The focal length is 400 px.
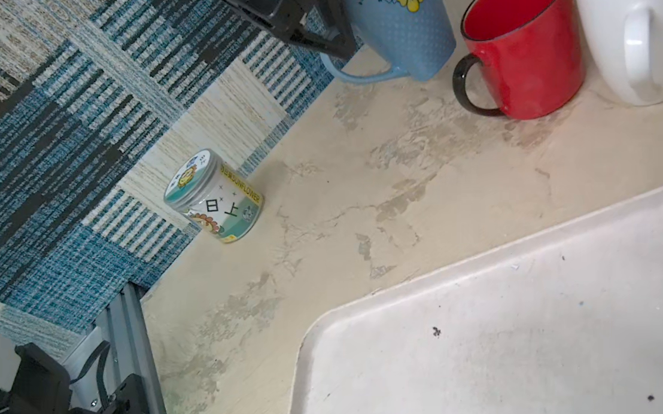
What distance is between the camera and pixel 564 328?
0.222 m

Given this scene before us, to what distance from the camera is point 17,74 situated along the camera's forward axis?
60.1cm

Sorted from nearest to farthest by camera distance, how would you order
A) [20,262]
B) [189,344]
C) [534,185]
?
[534,185] < [189,344] < [20,262]

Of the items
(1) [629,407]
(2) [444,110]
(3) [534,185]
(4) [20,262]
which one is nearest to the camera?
(1) [629,407]

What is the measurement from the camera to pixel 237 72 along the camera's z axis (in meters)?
0.700

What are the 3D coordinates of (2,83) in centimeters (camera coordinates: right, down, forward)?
(-38.1, -13.3, 59.8)

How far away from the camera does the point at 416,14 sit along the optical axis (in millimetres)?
337

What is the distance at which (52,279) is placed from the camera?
67.5 centimetres

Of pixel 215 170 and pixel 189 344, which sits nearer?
pixel 189 344

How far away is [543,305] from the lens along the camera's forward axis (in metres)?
0.240

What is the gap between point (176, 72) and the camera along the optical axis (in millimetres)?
667

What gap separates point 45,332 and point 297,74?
533 mm

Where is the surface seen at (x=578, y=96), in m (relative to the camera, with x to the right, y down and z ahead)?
(0.216, -0.092, 0.328)

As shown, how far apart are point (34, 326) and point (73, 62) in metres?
0.358

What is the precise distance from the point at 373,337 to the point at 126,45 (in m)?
0.524

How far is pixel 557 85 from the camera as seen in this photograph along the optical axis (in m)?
0.317

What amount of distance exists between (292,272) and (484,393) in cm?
25.7

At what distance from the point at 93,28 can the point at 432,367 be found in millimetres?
592

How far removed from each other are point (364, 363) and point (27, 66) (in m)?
0.552

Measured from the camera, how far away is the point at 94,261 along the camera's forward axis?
2.265 feet

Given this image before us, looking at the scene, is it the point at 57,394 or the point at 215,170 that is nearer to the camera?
the point at 57,394

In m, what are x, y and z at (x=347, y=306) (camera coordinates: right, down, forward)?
(0.016, 0.081, 0.346)
